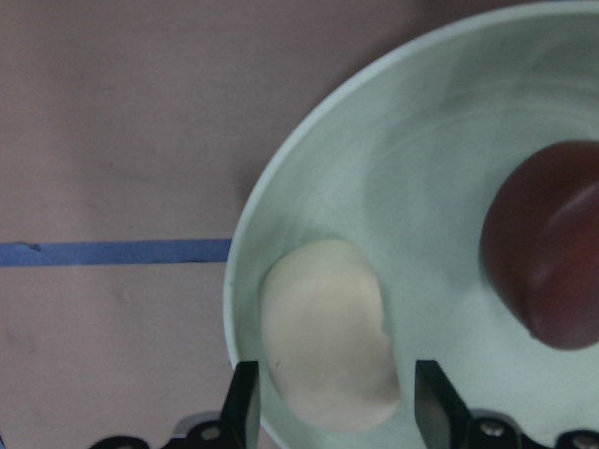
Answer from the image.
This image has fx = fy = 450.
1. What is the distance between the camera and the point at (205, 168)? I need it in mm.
162 mm
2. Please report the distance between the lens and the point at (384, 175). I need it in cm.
15.5 cm
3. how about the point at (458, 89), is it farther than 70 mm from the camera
yes
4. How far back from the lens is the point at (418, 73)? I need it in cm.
13.1 cm
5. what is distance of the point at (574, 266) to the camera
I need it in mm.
123 mm
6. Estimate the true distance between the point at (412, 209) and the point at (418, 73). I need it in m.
0.049 m
